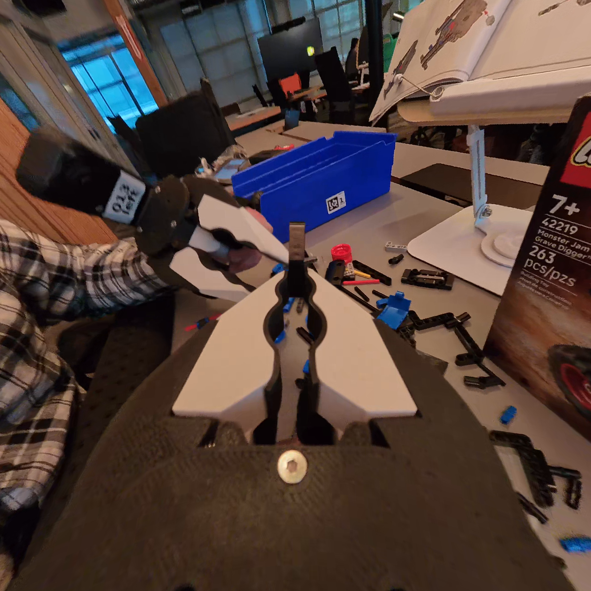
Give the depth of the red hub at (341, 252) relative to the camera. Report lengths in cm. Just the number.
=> 38.1
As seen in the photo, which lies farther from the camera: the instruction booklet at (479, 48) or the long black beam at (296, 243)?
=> instruction booklet
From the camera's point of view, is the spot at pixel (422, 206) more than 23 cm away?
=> Yes
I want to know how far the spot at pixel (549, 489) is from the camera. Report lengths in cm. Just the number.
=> 14.9
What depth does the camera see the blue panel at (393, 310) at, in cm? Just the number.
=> 27.5
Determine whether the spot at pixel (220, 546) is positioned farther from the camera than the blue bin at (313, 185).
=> No
